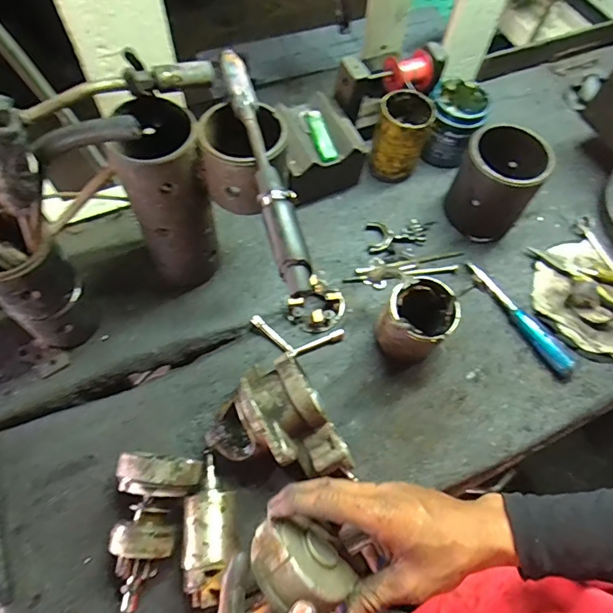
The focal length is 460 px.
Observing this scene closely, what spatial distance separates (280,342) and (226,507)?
20.7cm

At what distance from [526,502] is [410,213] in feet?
1.522

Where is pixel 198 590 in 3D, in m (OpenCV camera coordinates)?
(-0.106, 0.279, 0.457)

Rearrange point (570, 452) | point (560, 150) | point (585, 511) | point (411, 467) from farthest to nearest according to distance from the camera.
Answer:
point (570, 452), point (560, 150), point (411, 467), point (585, 511)

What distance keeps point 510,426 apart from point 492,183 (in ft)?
1.023

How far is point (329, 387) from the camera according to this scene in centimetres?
59.1

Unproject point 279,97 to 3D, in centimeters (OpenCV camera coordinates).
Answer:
(-6.1, -48.2, 105.9)

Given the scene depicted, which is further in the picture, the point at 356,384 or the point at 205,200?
the point at 356,384

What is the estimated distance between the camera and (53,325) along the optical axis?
1.734 feet

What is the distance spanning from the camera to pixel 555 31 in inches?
42.41

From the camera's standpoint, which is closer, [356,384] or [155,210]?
[155,210]

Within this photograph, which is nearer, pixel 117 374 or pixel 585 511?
pixel 585 511

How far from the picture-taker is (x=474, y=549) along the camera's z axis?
0.338 m

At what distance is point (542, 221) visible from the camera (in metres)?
0.731

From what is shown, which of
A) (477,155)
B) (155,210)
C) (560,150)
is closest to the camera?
(155,210)

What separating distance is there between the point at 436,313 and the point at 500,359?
5.08 inches

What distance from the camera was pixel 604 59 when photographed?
99.4 centimetres

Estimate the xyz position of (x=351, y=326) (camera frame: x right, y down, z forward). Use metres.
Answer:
(0.062, 0.028, 0.626)

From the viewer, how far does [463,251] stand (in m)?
0.689

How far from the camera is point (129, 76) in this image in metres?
0.431

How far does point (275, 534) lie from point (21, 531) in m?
0.318

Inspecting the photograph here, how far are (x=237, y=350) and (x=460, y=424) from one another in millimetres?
299

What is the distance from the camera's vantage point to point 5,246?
1.507 ft
